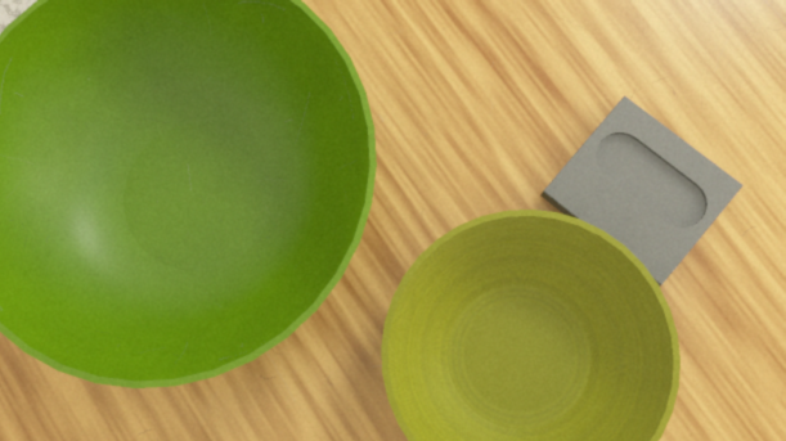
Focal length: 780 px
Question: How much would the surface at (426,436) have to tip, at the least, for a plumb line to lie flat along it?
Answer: 25 deg

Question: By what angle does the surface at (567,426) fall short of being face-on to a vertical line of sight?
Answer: 38 deg

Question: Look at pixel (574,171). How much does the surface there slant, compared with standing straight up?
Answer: 90 deg

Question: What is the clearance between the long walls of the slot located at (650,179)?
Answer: 2.5 centimetres

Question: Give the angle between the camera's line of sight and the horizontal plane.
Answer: 79 deg

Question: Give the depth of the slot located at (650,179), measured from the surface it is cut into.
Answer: 0.3 centimetres

